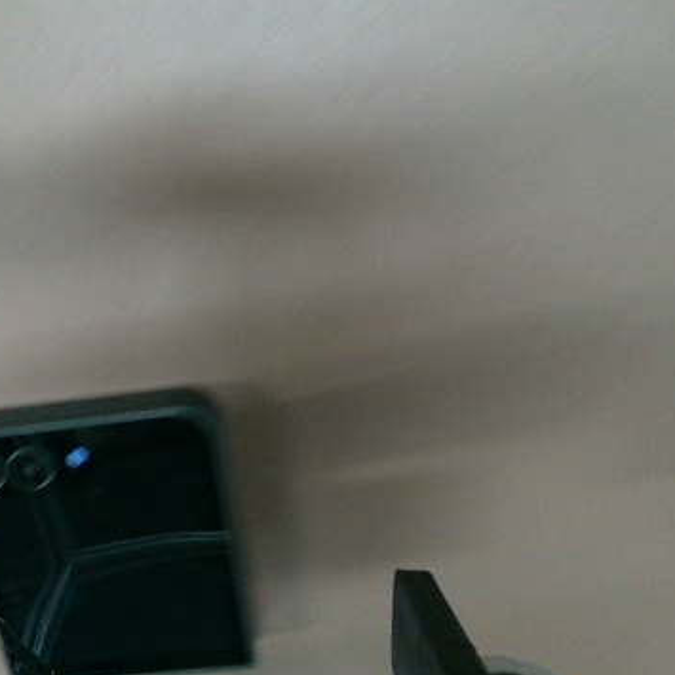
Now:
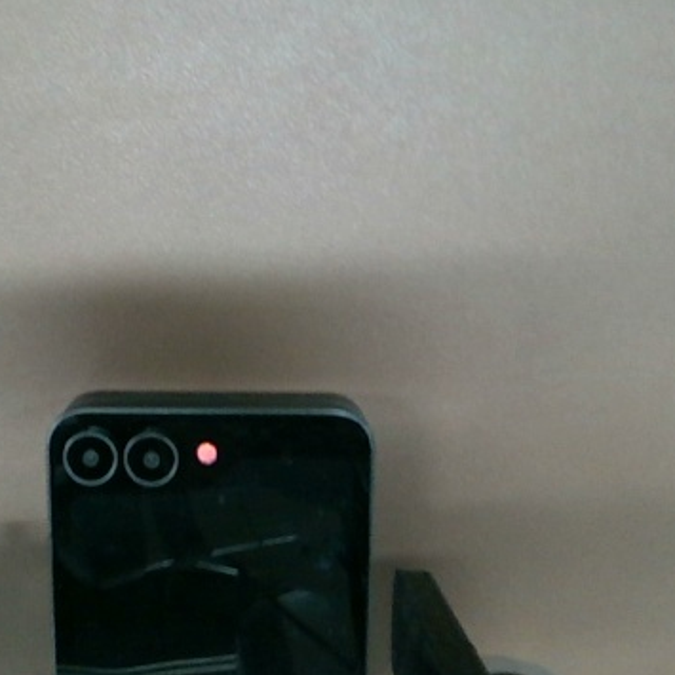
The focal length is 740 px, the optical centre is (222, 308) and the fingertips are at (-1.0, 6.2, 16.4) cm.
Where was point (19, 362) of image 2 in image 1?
out of view
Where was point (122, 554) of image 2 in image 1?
[27, 542]
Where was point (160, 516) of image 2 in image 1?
[48, 510]
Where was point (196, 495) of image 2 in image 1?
[74, 490]
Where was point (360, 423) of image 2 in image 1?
[196, 418]
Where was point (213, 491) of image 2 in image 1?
[87, 486]
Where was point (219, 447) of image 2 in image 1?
[84, 452]
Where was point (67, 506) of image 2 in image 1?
out of view
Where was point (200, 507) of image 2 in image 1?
[79, 499]
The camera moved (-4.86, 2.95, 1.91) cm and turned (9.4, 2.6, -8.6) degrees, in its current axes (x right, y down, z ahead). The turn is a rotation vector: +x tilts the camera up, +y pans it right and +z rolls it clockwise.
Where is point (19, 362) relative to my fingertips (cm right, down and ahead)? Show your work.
Same point in image 1: out of view, so can't triangulate
Depth ≈ 17.1 cm
Right of the camera = (x - centre x) · depth / focal length = (19 - 222) · 17.1 / 740 = -4.7 cm
Down from the camera = (y - centre y) · depth / focal length = (362 - 308) · 17.1 / 740 = 1.2 cm
From the fingertips = (right, down, depth) - fingertips = (-4.7, 1.2, 17.1) - (-1.0, 6.2, 16.4) = (-3.7, -5.0, 0.7) cm
Between the fingers? no
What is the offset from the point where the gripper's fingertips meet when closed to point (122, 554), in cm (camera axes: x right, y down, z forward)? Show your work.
Same point in image 1: (27, 542)
Lens distortion: small
With the camera's turn undone = (27, 542) rotated by (-9.4, -2.6, 8.6) degrees = (-69, 650)
Disparity in x = -69 - 122 = -191 px
Pixels from centre = -69 - 222 = -291 px
Depth = (focal length · move right - pixels from centre · move ahead) / disparity = (740 · (-4.86) - (-291) · 1.91) / (-191) = (-3596.4 - (-555.81)) / (-191) = -3040.59 / (-191) = 15.9 cm
Right of the camera = (x - centre x) · depth / focal length = (122 - 222) · 15.9 / 740 = -2.1 cm
Down from the camera = (y - centre y) · depth / focal length = (554 - 308) · 15.9 / 740 = 5.3 cm
From the fingertips = (right, down, depth) - fingertips = (-2.1, 5.3, 15.9) - (-1.0, 6.2, 16.4) = (-1.1, -0.9, -0.5) cm
Between the fingers? yes
